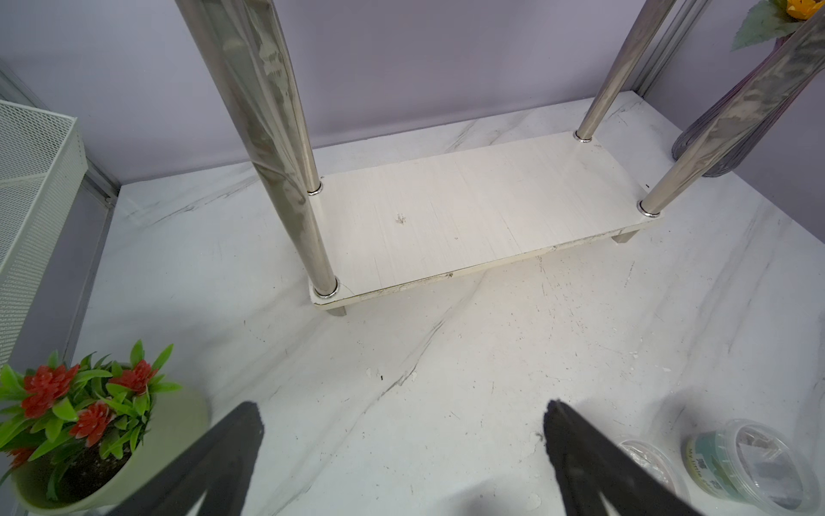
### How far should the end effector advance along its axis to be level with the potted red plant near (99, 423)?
Estimated 79 mm.

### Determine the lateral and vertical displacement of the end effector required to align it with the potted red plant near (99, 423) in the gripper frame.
Shift 232 mm left and 118 mm down.

